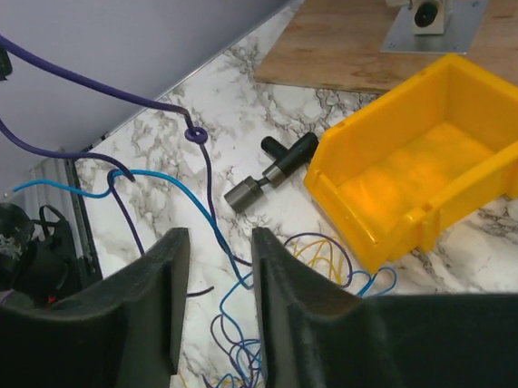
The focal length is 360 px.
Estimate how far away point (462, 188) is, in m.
0.257
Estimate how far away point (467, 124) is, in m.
0.348
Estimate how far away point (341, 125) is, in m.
0.334
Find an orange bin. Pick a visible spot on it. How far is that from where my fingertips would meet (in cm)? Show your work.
Where the fingertips would meet: pixel (220, 235), depth ≈ 14.9 cm
Orange bin: pixel (425, 155), depth ≈ 36.6 cm
Forward = object depth − fingertip depth = 36.6 − 14.9 = 21.7 cm
Right of the fingertips ≈ 20.3 cm
Down from the fingertips ≈ -5.4 cm
Straight-line distance = √(forward² + right² + down²) = √(21.7² + 20.3² + (-5.4)²) = 30.2 cm
